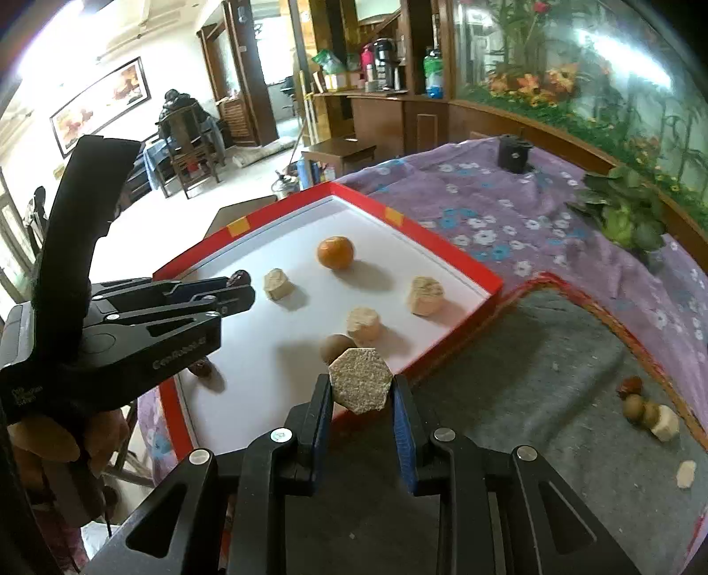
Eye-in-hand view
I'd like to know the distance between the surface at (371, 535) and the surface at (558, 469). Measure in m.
0.130 meters.
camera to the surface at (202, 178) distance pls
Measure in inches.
100.0 inches.
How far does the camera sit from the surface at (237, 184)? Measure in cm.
225.5 centimeters.
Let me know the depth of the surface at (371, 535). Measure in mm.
120 millimeters.
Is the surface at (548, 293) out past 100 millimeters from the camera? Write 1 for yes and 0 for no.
1
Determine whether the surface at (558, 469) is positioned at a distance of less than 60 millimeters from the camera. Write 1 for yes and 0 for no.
0
